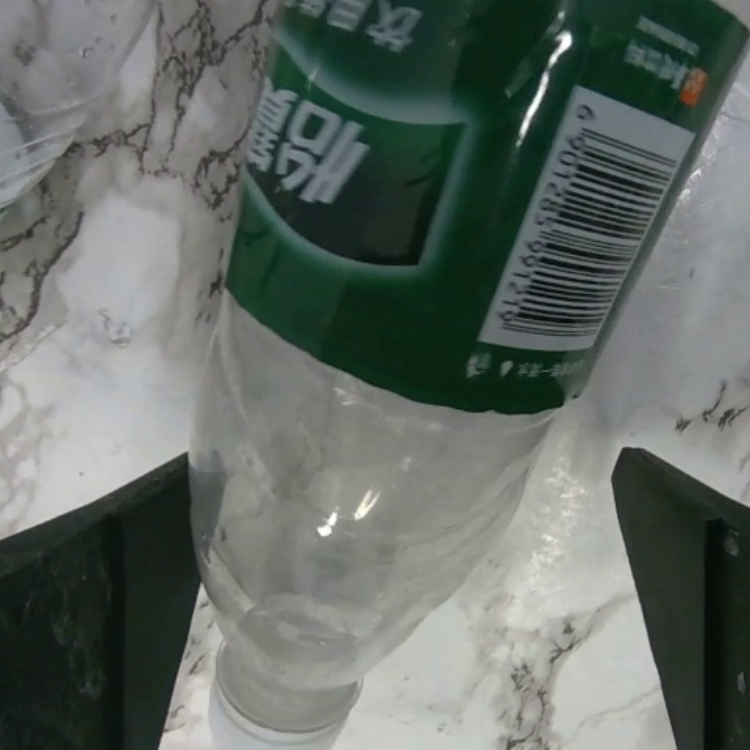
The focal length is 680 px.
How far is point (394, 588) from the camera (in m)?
0.105
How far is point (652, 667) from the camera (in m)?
0.188
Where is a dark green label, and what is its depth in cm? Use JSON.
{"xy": [478, 128], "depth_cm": 7.6}
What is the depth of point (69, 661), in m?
0.089
